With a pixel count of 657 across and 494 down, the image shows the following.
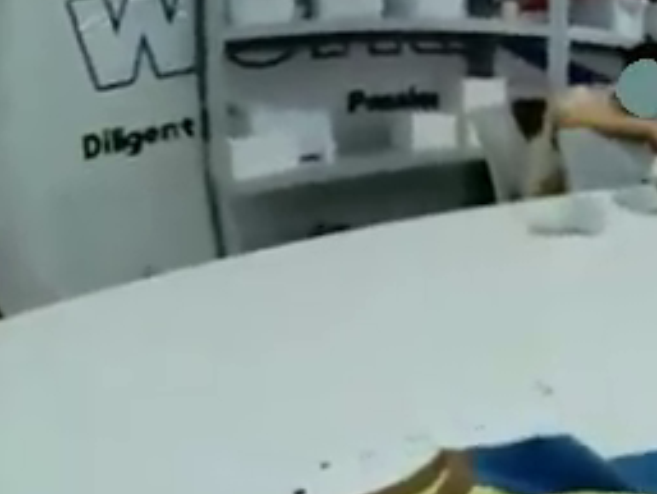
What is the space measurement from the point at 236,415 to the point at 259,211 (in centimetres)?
205.4

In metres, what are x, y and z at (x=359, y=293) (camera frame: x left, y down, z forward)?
(-0.039, 0.059, 0.700)

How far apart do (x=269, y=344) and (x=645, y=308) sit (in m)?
0.43

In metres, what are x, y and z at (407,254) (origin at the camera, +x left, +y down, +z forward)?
(-0.120, 0.012, 0.820)

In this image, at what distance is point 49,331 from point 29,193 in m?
1.81

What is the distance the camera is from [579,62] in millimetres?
2901

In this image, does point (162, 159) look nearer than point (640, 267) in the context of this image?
No

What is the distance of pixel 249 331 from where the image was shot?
62.5 centimetres

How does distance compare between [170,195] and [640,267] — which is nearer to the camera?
[640,267]

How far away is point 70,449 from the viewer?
44.2 centimetres

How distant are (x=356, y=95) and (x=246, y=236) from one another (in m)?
0.87

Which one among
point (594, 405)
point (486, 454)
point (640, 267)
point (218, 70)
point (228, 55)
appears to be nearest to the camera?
point (486, 454)

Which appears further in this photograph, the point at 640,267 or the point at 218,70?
the point at 218,70

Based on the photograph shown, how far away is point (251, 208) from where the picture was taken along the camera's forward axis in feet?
8.09

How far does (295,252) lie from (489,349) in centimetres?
45.9

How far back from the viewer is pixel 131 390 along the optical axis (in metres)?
0.53

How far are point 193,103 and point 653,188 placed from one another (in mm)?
2025

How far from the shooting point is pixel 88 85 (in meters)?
2.22

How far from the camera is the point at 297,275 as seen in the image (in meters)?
0.79

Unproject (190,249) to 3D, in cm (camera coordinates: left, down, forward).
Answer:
(66.1, -0.2, 253.5)

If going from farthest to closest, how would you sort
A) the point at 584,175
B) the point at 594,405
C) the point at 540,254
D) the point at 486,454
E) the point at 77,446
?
1. the point at 584,175
2. the point at 540,254
3. the point at 77,446
4. the point at 594,405
5. the point at 486,454

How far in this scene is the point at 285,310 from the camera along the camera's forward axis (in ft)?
2.21

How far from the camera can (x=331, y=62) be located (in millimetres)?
2588
